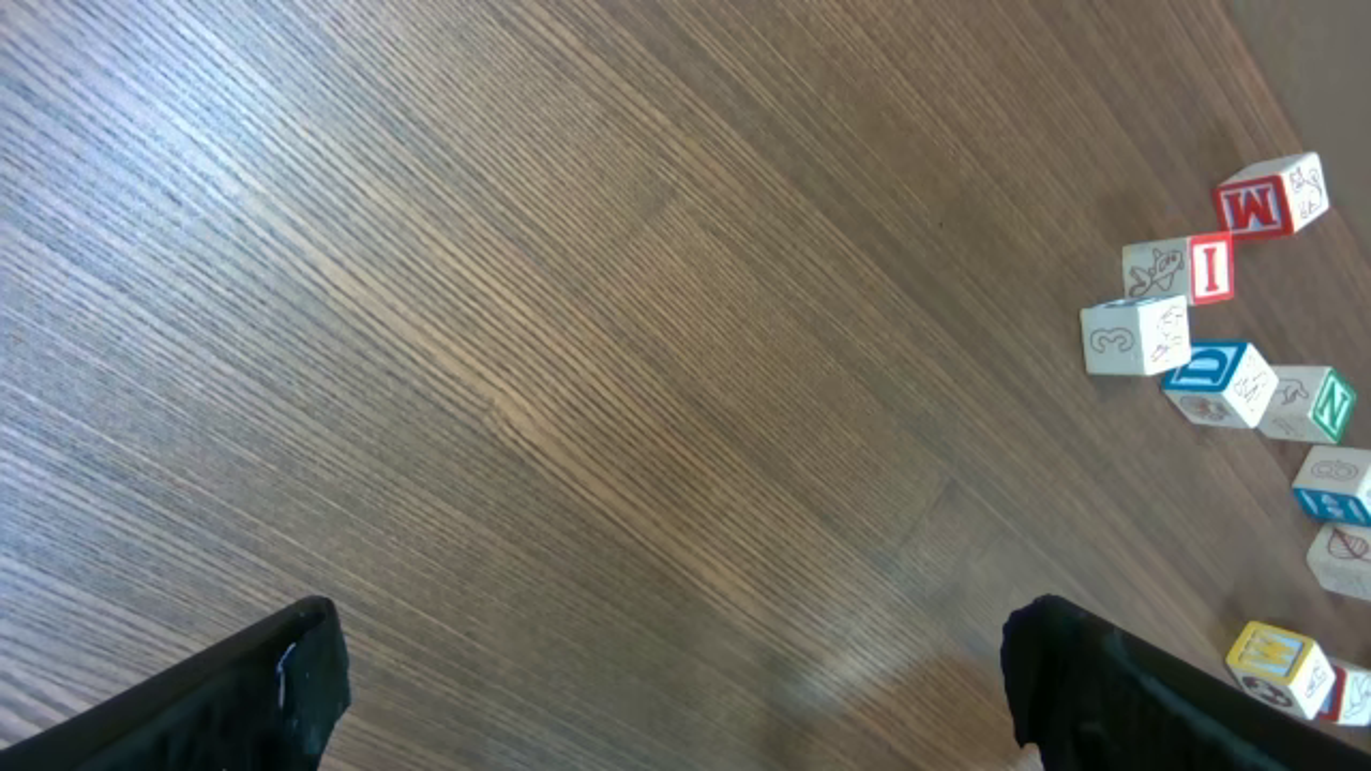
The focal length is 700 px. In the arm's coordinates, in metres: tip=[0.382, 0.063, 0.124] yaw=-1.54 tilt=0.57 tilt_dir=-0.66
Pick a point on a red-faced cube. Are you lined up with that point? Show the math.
Red-faced cube: pixel (1273, 195)
Spot straight below the gripper: (522, 479)
Gap right in the image ≈ 0.345 m
Gap up in the image ≈ 0.120 m
Image right, in the arm's axes = (cos(yaw), sin(yaw)) = (cos(-1.54), sin(-1.54)) = (0.031, -1.000)
Image up, in the arm's axes = (-sin(yaw), cos(yaw)) = (1.000, 0.031)
Move = gap right · image right + gap up · image up = 0.345 · (0.031, -1.000) + 0.120 · (1.000, 0.031) = (0.131, -0.341) m
New position = tip + move = (0.382, 0.063) + (0.131, -0.341) = (0.513, -0.278) m
Length of the move = √(0.131² + (-0.341)²) = 0.365 m
Lined up (within 0.02 m)? 0.365 ≥ 0.02, so no
